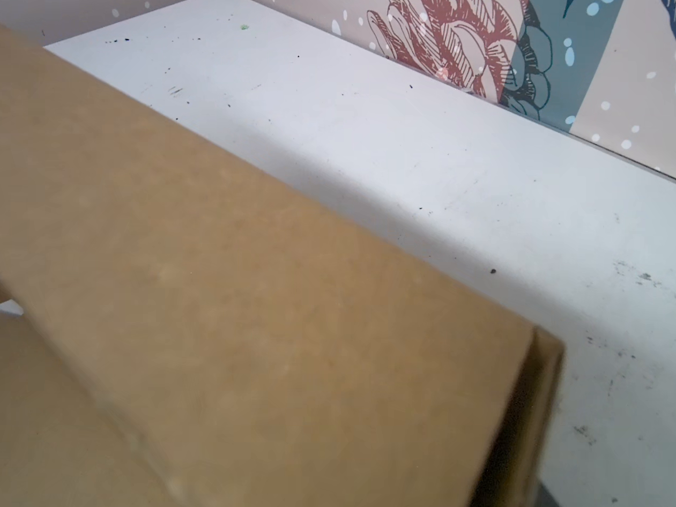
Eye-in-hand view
The camera is separated from the point at 489,449 by 7 cm.
The straight-line distance between the point at 489,449 and the point at 548,276 is 21 cm.
The distance between the lens and the point at 74,125 is 13 cm.
Measured in 3D, the distance from the point at 436,185 to the point at 486,243 is 7 cm.
Checking the point at 436,185 against the point at 486,243, the one with less depth is the point at 486,243.
Looking at the point at 189,92 and the point at 548,276, the one further back is the point at 189,92.
Looking through the camera, the point at 432,233 is about 28 cm away.
